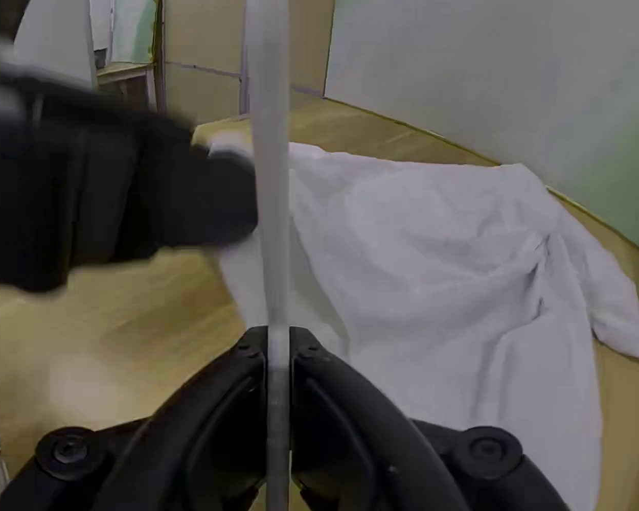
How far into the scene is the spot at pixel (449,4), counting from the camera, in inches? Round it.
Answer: 16 inches
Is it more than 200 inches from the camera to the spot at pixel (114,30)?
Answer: No
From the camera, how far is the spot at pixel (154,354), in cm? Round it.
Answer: 17 centimeters
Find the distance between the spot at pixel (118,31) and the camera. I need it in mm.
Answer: 1536 millimeters
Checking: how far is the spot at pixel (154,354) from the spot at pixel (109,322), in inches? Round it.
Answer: 2 inches
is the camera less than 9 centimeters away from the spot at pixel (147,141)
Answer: Yes
